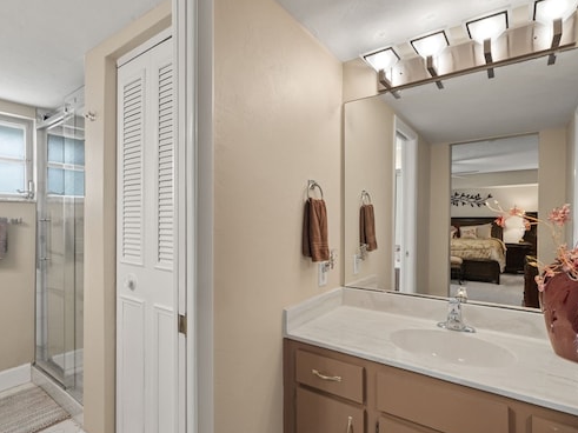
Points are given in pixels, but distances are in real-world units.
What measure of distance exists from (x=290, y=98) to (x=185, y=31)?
0.50 meters

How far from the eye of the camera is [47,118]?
2.57 metres

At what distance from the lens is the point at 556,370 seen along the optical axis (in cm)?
107

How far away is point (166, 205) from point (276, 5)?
996 millimetres

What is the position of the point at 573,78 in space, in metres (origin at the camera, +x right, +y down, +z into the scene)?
(1.17, -0.57, 1.34)

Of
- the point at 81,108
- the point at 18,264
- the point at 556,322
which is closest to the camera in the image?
the point at 556,322

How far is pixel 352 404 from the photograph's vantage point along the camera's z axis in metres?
1.23

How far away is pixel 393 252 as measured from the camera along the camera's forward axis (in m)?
1.78

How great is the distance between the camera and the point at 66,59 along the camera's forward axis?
1836 mm

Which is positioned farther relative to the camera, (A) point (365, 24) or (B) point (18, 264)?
(B) point (18, 264)

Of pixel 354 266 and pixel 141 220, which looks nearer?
pixel 141 220

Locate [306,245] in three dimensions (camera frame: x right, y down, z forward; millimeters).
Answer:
(82, 139, 1491)

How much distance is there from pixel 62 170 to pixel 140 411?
1.86 m

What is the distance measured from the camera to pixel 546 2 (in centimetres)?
130

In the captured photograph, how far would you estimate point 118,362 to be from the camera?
1629 millimetres

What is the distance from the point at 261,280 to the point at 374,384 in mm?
577

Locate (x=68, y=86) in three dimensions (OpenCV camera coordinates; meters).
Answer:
(-1.57, -0.92, 2.22)

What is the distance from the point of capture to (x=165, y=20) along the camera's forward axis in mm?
1410

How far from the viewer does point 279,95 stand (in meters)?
1.36

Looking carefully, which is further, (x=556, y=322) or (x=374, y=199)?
(x=374, y=199)

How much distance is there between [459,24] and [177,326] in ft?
5.92

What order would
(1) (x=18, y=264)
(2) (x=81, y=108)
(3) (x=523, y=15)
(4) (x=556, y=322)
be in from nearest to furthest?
(4) (x=556, y=322) < (3) (x=523, y=15) < (2) (x=81, y=108) < (1) (x=18, y=264)

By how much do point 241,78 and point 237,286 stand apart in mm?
776
